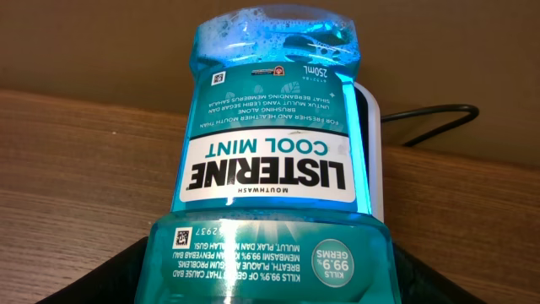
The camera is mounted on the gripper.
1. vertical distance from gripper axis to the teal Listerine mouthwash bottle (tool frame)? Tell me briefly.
2.7 centimeters up in the wrist view.
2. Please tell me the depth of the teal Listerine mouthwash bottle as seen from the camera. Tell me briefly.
Roughly 6.4 centimeters from the viewpoint.
